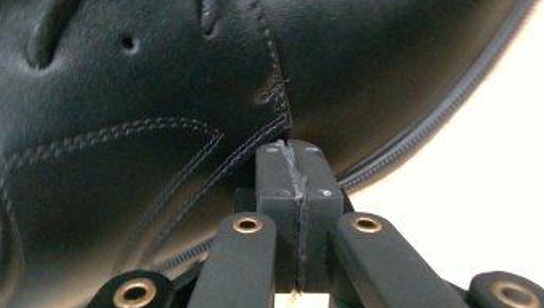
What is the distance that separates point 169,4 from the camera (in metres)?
0.09

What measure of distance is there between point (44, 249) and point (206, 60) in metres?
0.07

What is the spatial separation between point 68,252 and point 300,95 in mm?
86

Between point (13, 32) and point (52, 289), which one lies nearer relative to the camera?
point (13, 32)

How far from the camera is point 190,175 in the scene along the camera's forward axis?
0.361ft

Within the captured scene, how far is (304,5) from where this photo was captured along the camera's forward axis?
10.2 centimetres

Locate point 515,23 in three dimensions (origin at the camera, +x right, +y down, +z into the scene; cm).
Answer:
(8.2, -4.4, 12.0)

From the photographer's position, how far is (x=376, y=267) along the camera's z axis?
0.06 meters

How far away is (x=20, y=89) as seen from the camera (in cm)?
8.1

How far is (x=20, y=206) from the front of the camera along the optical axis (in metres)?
0.09

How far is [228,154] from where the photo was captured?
0.12 meters

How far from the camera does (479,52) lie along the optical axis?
0.434 ft

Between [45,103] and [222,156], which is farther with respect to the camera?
[222,156]

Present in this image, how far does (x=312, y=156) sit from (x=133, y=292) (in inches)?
2.40

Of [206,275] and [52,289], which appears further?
[52,289]

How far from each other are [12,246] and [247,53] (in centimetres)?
8.3

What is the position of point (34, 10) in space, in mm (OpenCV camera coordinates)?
(-56, -34, 79)
